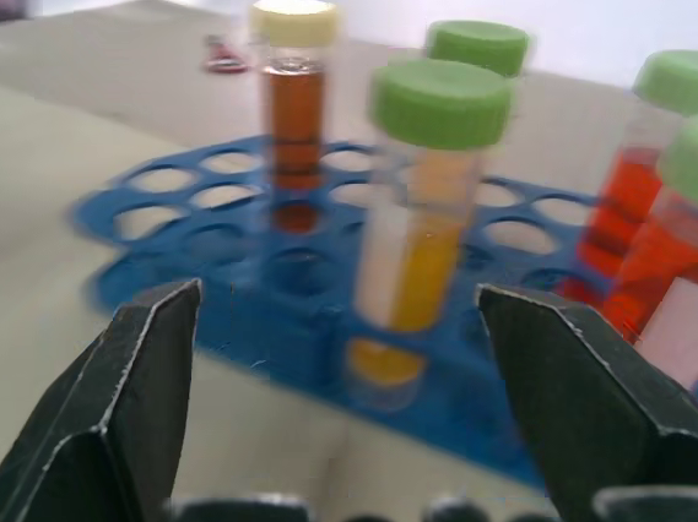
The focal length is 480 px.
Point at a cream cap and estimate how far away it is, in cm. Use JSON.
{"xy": [297, 22], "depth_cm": 17.4}
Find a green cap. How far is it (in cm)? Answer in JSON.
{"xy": [433, 104], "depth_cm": 10.7}
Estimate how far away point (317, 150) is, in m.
0.210
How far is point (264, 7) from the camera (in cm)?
17.8
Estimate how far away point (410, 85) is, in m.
0.110
